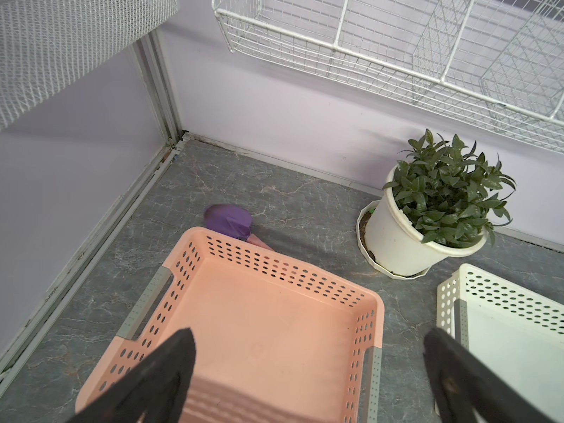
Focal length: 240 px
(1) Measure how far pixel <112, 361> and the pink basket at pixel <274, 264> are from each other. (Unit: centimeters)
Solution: 20.6
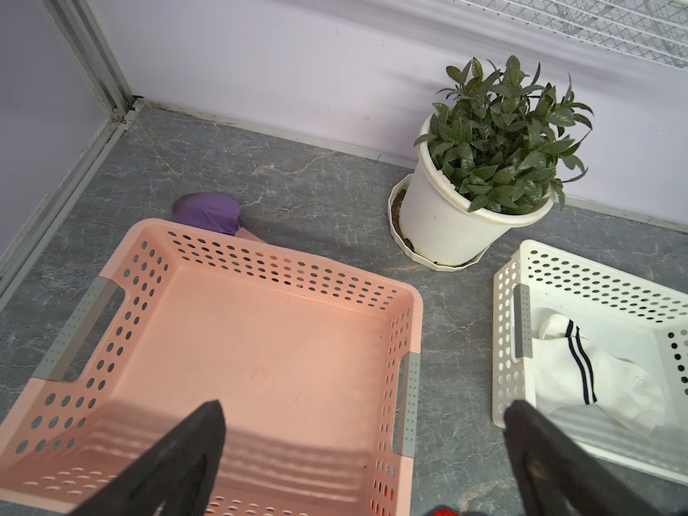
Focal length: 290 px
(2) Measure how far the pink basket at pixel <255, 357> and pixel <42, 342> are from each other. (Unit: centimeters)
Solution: 21.3
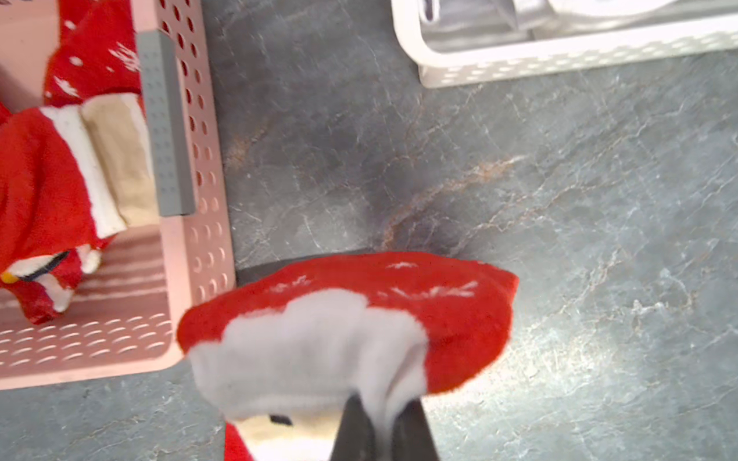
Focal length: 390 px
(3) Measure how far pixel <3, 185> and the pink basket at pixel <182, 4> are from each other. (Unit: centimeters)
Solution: 14.7
